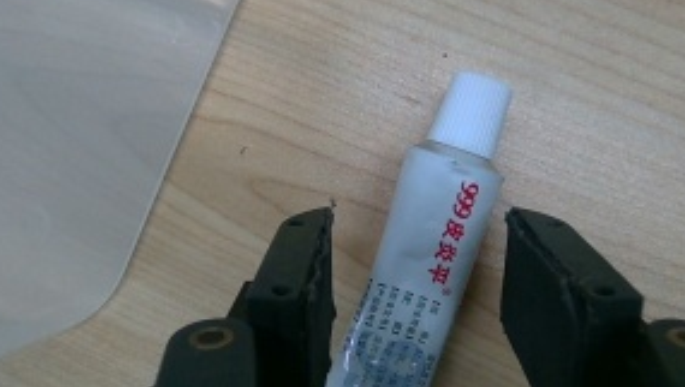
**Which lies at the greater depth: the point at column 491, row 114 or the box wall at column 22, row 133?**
the box wall at column 22, row 133

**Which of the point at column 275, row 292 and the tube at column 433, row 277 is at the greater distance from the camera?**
the tube at column 433, row 277

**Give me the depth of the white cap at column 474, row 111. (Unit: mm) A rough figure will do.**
112 millimeters

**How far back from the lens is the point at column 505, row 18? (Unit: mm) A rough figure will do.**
125 millimeters

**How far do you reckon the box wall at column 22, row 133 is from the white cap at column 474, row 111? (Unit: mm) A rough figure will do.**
114 millimeters

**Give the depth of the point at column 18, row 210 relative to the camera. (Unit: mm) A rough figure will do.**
141 millimeters

